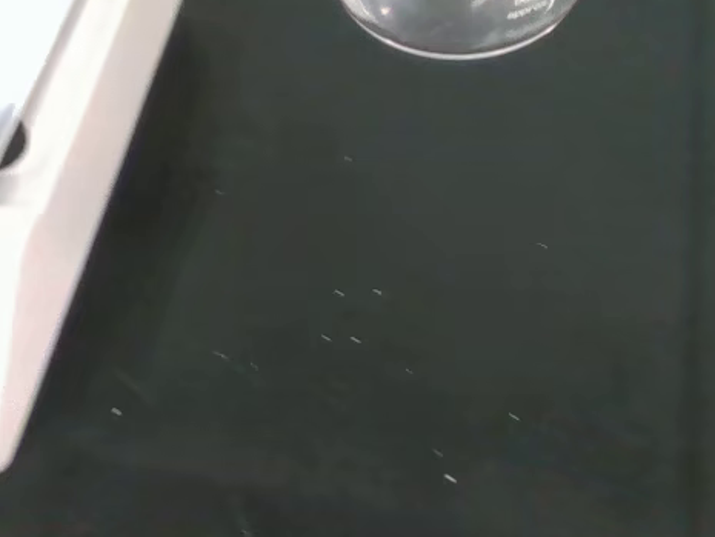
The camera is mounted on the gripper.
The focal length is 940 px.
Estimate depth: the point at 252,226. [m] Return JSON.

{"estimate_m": 0.395}

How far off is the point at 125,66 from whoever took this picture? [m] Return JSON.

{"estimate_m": 0.399}

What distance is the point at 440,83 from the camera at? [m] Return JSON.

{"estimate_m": 0.435}

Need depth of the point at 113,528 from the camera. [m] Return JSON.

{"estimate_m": 0.332}

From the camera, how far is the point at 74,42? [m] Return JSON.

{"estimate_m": 0.362}

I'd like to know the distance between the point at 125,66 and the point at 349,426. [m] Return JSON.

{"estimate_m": 0.179}

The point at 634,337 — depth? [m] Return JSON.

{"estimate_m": 0.371}

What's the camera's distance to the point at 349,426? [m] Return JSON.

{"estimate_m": 0.352}

